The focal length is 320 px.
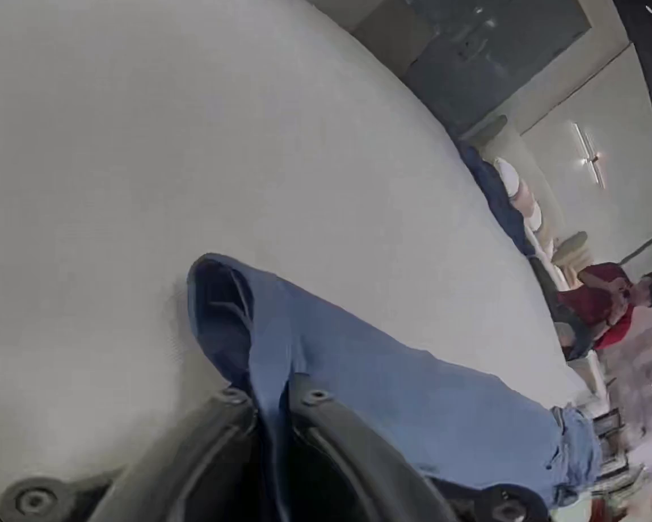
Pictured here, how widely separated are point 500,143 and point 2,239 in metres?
3.343

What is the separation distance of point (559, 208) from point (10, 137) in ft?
14.448

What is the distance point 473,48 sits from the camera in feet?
7.377

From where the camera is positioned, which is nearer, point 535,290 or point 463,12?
point 535,290

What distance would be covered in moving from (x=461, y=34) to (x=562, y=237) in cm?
290.8

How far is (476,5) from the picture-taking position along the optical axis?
1.958 metres

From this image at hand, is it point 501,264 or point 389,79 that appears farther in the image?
point 389,79

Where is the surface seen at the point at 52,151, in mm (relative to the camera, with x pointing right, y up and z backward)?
(-114, 46, -98)

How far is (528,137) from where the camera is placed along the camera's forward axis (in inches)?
110.27

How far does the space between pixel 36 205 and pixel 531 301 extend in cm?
84.5

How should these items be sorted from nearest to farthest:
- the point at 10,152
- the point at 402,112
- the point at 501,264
the point at 10,152 → the point at 501,264 → the point at 402,112

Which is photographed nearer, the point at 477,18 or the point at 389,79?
the point at 389,79

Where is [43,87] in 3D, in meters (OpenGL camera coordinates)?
(-0.138, 0.087, -0.102)

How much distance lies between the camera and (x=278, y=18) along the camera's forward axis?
17.76 inches

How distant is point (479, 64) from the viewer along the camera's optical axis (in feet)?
7.717

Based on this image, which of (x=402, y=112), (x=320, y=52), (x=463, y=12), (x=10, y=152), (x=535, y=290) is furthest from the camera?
(x=463, y=12)

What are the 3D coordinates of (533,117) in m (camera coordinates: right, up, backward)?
(2.149, 1.379, -2.663)

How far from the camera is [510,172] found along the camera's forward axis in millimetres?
2640

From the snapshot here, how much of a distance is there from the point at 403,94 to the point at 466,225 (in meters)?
0.615

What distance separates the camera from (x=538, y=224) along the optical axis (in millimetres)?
2903

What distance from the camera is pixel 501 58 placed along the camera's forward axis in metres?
2.280

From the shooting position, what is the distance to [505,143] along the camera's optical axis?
2.690 metres

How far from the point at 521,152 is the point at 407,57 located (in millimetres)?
1886
